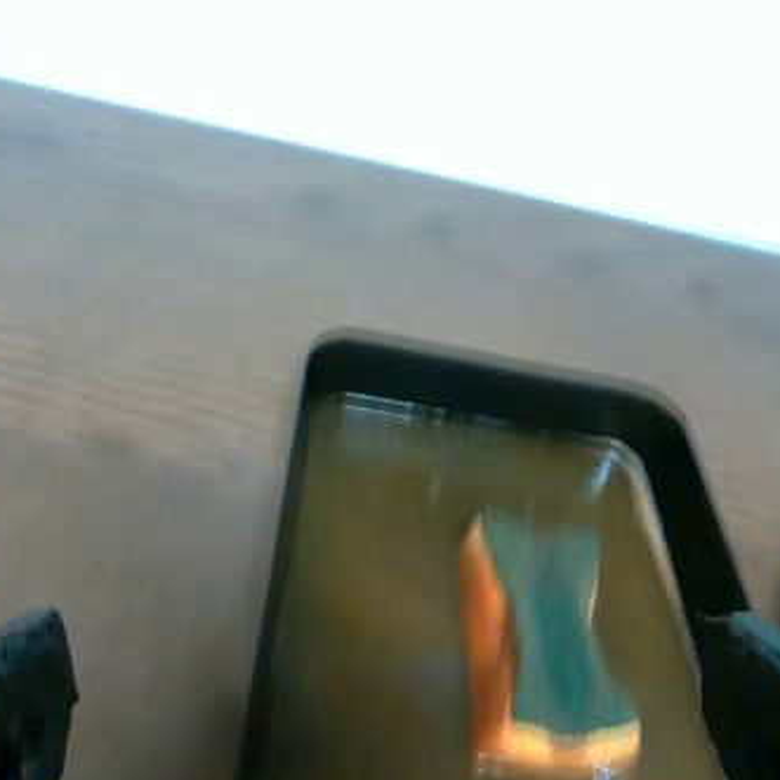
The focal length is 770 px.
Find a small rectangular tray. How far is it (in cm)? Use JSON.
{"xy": [444, 432], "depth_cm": 38.2}
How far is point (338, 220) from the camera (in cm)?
51.5
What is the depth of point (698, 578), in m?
0.326
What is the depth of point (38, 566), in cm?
28.6
